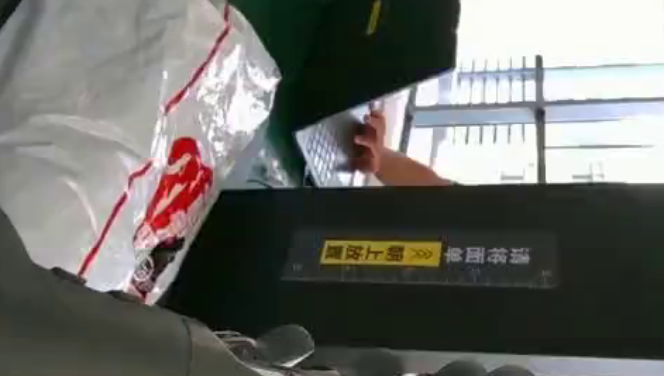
What is the depth value of the spot at <568, 275> (cm)? Roughly is fine. Answer: 41 centimeters
What depth does the camera see the spot at <346, 259> at (cm)? Roughly is fine. Answer: 47 centimeters
Tell me the distance between the camera and the spot at <451, 318>. (Unit: cm) Roughly is fine. Answer: 41 centimeters
For this image, determine the depth of the spot at <340, 331>. (Unit: cm) Roughly is fine. Answer: 43 centimeters
What's the z-distance of the spot at <656, 221> from the camera (cm)? Roughly is fine. Answer: 42 centimeters
